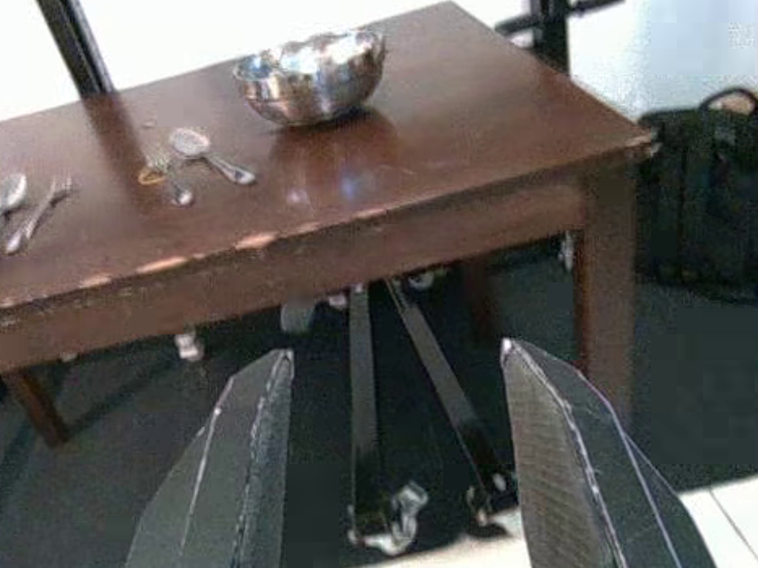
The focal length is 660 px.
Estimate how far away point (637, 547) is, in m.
0.068
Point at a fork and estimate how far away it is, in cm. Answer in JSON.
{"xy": [59, 189], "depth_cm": 69.4}
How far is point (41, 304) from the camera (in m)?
0.506
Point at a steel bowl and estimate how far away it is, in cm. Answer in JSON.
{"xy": [301, 83], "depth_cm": 61.3}
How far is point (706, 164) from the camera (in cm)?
115.1
